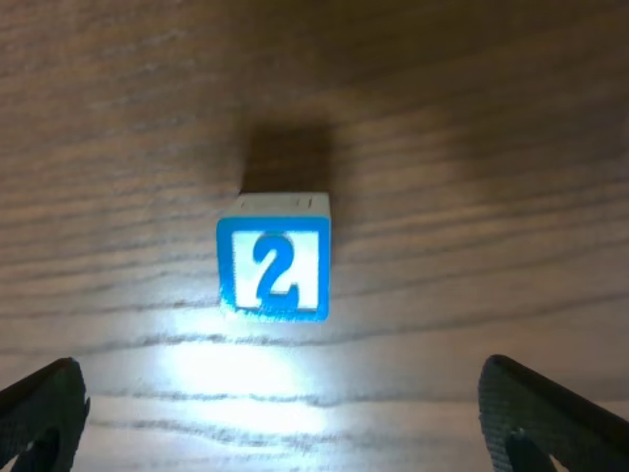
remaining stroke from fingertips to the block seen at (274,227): 3 centimetres.
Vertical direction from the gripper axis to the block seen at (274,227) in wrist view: Up.
